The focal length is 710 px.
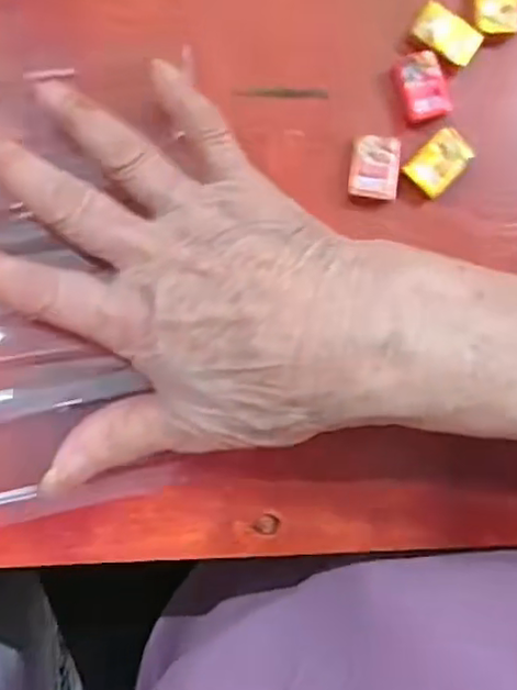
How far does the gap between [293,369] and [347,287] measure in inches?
1.18

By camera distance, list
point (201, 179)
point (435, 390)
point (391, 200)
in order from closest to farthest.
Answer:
point (435, 390), point (201, 179), point (391, 200)

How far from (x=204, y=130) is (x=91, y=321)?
0.256 ft

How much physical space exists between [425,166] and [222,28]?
0.095 metres

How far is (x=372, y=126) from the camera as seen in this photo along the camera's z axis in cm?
28.3

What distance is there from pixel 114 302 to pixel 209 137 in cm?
6.7

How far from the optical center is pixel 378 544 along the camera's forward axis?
0.282 m

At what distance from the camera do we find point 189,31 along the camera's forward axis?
274mm

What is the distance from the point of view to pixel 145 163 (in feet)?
0.819

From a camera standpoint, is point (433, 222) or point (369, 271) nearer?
point (369, 271)

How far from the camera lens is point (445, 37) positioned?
28.3 cm

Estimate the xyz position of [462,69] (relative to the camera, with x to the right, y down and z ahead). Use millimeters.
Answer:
(81, -109, 285)

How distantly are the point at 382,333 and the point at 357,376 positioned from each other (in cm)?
1.5

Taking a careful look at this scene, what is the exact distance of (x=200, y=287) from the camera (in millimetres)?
228

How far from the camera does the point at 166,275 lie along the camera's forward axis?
0.233m

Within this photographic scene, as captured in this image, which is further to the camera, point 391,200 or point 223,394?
point 391,200

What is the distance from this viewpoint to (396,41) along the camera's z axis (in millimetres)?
284

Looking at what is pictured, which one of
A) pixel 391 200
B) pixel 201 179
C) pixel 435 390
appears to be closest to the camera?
pixel 435 390

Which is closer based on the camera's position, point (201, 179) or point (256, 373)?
point (256, 373)

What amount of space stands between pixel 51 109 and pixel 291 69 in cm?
9.4

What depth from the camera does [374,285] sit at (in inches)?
8.44

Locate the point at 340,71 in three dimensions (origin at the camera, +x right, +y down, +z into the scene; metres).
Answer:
(0.033, -0.108, 0.283)

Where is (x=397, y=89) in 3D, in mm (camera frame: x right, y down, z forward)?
(55, -101, 283)
